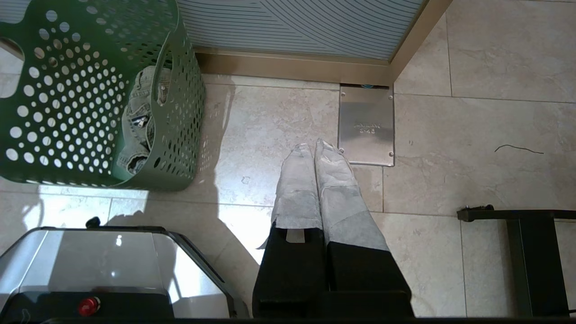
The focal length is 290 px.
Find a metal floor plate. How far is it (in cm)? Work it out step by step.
Location: (366, 126)
Edge pixels: (365, 164), (368, 87)
Apparent size = √((368 - 365)² + (164 - 87)²) = 77 px
Actual size ≈ 22.4 cm
Distance from the camera = focal length · actual size / apparent size = 290 · 22.4 / 77 = 84.4 cm
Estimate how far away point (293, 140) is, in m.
0.798
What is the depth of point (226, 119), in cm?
81.1
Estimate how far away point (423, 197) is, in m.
0.762
